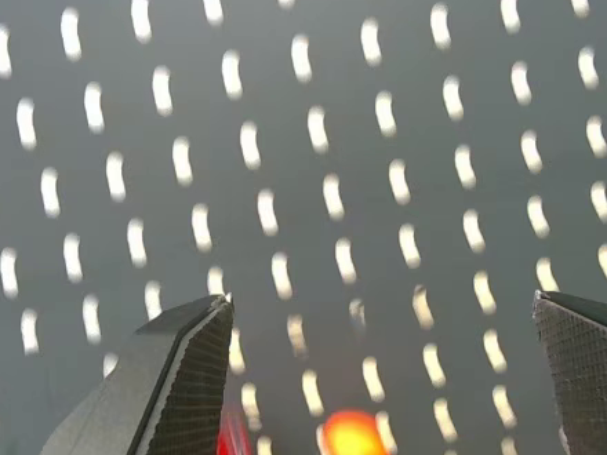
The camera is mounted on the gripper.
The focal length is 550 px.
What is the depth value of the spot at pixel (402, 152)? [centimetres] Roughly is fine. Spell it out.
Seventeen centimetres.
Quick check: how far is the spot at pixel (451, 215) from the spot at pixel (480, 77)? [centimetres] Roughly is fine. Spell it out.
Four centimetres.
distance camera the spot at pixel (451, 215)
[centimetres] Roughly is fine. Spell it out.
Seventeen centimetres.
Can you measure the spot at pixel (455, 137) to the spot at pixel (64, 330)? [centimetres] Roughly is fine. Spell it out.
Fourteen centimetres.
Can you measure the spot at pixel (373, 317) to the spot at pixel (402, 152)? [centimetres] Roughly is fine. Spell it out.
Five centimetres.
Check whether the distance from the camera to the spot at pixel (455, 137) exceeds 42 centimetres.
No.
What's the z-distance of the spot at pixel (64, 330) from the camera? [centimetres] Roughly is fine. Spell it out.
Seventeen centimetres.
